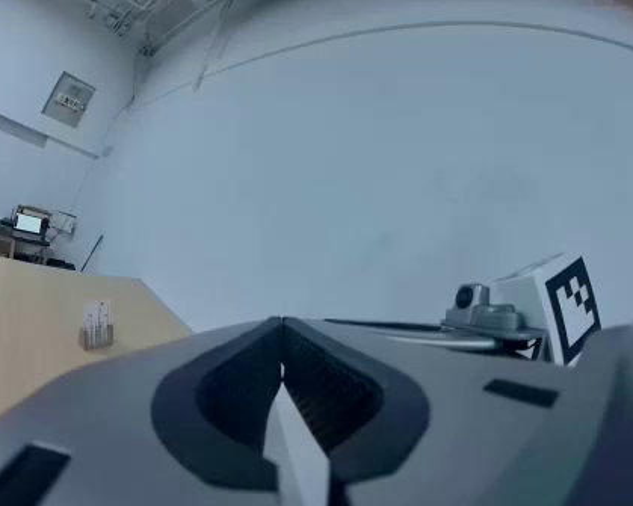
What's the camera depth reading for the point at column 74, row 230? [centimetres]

181.4 cm.

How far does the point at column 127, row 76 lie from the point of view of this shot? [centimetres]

158.5 cm.

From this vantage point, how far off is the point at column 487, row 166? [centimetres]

52.2 cm.

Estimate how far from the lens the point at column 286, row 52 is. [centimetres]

83.4 cm.

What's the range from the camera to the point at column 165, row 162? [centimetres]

113.4 cm.

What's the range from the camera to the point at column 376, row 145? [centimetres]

64.6 cm.

